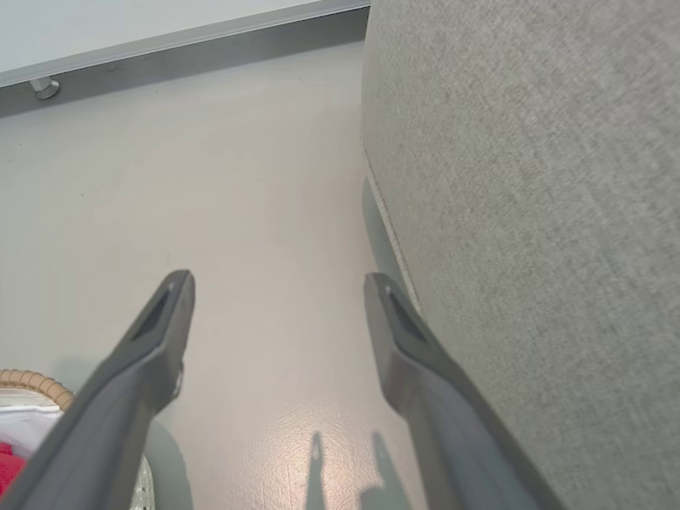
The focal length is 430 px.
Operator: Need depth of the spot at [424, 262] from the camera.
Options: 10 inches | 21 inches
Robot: 10 inches
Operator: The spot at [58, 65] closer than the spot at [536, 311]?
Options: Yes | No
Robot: No
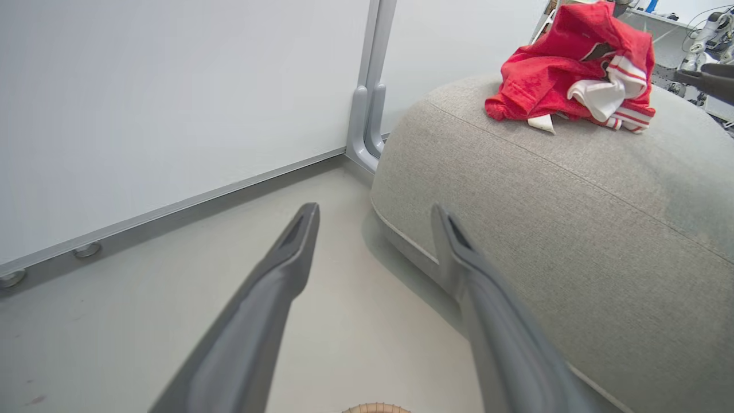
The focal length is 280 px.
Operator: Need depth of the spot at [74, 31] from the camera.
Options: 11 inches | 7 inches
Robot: 11 inches
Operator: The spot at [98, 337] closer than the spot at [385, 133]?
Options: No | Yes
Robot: Yes
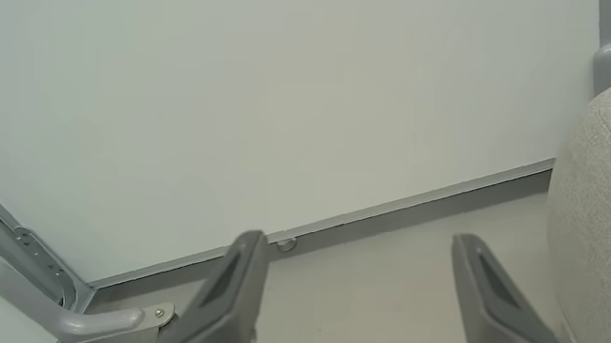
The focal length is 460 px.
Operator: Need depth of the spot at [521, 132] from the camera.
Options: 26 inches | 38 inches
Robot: 26 inches
